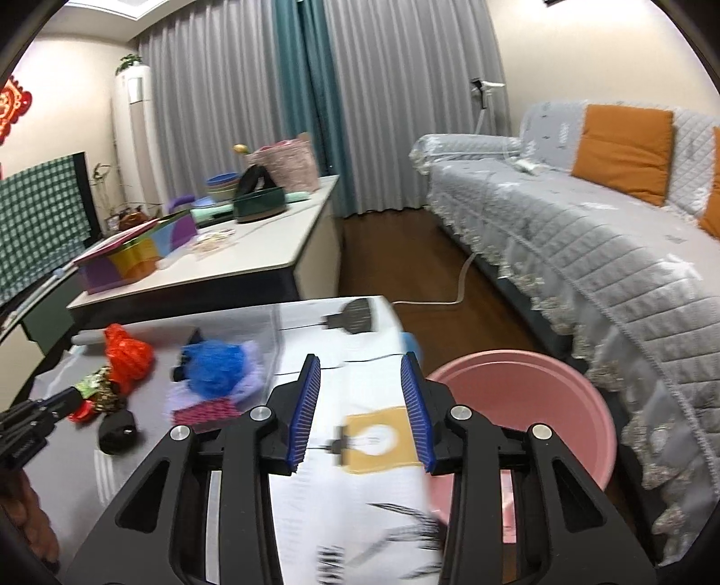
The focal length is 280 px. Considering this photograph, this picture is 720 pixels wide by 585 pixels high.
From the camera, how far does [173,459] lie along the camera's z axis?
0.168ft

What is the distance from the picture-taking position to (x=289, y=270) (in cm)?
34.1

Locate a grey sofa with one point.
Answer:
(608, 234)

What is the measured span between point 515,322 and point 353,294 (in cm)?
60.6

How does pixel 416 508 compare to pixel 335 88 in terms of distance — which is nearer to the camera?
pixel 416 508

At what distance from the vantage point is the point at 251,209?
597mm

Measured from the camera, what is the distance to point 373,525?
14.1 cm

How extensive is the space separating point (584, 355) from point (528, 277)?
26.9 centimetres

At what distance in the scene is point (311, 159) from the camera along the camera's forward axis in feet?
2.736

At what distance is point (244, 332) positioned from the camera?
1.122 feet

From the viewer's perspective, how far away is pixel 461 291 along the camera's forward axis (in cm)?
98.4

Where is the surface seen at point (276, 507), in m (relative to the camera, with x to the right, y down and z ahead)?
(-0.065, 0.166, 0.162)

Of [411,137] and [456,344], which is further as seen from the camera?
[411,137]

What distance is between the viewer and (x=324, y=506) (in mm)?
161

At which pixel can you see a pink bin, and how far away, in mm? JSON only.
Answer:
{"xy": [536, 404], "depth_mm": 314}

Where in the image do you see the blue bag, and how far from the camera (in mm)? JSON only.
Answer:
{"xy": [216, 365], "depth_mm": 236}

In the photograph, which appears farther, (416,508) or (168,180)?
(168,180)

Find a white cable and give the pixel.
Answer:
(460,288)

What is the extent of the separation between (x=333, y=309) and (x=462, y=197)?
36.02 inches

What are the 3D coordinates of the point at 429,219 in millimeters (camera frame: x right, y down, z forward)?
(483, -528, 1841)

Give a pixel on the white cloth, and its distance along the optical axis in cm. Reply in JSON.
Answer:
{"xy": [360, 486], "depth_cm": 17.1}

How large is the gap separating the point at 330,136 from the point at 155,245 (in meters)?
1.783
